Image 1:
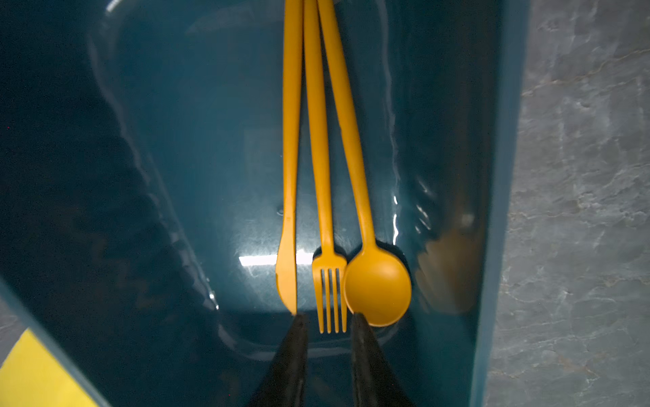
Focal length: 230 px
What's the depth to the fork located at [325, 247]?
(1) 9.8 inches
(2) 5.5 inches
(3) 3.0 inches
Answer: (2)
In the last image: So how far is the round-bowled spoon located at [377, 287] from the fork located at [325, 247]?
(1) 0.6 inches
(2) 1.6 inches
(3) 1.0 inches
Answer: (2)
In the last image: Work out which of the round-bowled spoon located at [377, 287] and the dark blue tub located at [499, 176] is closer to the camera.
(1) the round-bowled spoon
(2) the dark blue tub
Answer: (2)
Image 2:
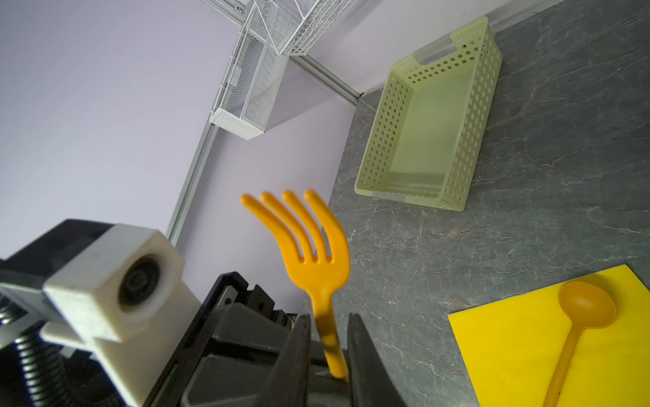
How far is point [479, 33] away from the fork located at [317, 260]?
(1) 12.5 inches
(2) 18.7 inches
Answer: (2)
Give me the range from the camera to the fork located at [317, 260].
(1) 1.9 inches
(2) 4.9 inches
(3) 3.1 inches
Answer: (3)
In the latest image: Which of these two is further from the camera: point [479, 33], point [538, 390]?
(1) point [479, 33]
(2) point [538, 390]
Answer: (1)
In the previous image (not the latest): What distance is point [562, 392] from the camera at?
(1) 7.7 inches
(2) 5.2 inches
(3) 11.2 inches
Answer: (1)
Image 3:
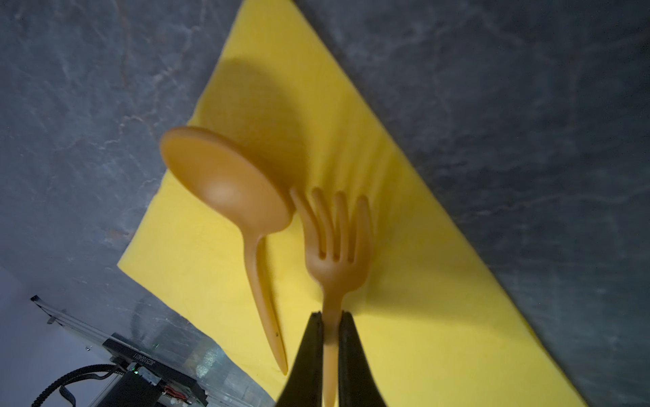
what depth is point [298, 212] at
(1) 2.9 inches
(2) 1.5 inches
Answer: (1)
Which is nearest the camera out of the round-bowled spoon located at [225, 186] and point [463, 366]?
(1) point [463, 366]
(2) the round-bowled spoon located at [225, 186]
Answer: (2)
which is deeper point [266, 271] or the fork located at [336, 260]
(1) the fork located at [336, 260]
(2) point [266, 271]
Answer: (2)
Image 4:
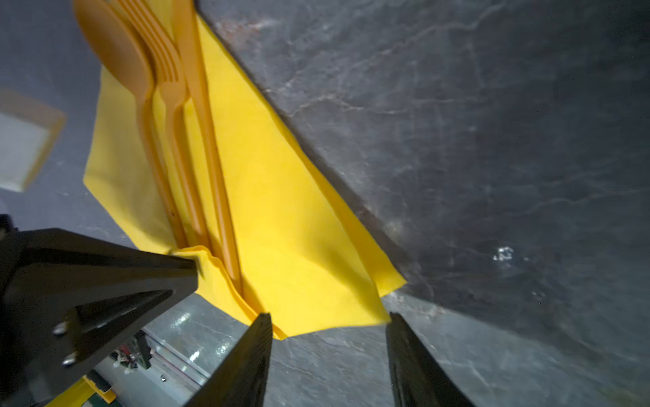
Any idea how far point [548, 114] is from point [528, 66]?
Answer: 0.6 inches.
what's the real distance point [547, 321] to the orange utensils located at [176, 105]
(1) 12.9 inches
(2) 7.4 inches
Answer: (2)
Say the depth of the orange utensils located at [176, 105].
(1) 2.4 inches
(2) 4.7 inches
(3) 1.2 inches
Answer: (2)
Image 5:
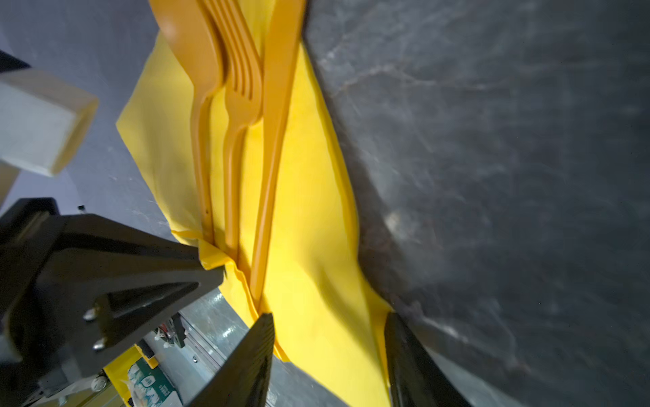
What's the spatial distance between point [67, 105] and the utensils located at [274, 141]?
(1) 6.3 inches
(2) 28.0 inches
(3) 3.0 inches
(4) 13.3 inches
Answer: (3)
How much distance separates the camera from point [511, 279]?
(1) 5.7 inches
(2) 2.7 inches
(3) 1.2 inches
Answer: (2)
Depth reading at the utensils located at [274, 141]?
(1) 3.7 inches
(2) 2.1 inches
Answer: (1)
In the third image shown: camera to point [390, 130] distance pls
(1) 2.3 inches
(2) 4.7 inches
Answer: (1)
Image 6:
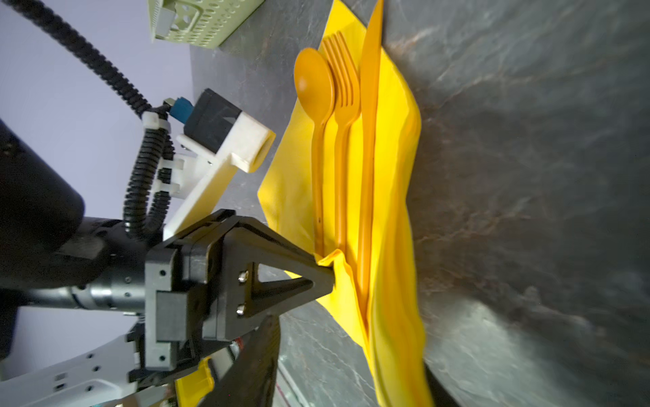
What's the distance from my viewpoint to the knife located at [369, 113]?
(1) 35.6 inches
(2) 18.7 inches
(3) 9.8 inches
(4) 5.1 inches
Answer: (4)
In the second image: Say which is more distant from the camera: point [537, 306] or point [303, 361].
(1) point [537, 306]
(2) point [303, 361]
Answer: (1)
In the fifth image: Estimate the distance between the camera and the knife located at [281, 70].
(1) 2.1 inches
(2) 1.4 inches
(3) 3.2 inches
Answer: (3)
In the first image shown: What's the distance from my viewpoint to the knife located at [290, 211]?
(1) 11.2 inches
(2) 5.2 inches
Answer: (2)
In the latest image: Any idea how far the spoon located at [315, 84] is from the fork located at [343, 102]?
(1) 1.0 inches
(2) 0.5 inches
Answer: (1)
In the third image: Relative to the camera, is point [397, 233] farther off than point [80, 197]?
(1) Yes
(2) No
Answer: (2)
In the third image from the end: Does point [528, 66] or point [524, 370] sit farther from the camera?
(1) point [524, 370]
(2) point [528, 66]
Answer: (1)
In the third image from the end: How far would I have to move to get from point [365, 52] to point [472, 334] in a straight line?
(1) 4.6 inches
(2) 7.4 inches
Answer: (1)
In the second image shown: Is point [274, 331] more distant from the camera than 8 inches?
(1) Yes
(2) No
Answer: (2)
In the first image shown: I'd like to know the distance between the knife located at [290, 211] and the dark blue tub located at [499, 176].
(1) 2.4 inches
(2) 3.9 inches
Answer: (2)
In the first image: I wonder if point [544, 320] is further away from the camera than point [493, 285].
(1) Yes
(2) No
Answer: (1)
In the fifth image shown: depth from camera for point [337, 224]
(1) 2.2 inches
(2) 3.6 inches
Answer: (2)
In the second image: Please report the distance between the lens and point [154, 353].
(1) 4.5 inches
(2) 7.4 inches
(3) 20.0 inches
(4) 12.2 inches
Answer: (1)
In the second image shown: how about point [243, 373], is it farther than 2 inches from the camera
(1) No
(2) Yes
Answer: (2)
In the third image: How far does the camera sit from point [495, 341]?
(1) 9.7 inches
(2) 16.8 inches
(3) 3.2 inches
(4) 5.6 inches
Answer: (3)
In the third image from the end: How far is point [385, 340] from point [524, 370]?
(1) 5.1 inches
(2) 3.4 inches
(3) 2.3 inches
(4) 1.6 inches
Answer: (3)
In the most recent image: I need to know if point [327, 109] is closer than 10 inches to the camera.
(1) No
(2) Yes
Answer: (2)
